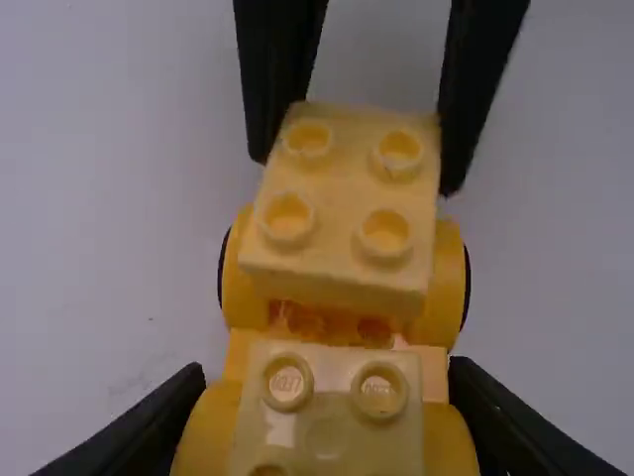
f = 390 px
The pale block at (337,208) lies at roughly 6.7 centimetres from the camera.
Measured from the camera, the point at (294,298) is 7.4 centimetres away.
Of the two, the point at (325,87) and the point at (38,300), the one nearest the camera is the point at (38,300).
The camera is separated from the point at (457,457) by 7.0 centimetres.
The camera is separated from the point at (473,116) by 6.7 centimetres.
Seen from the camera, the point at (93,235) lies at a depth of 12.8 centimetres.
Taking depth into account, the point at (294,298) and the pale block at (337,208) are 2.0 centimetres apart.
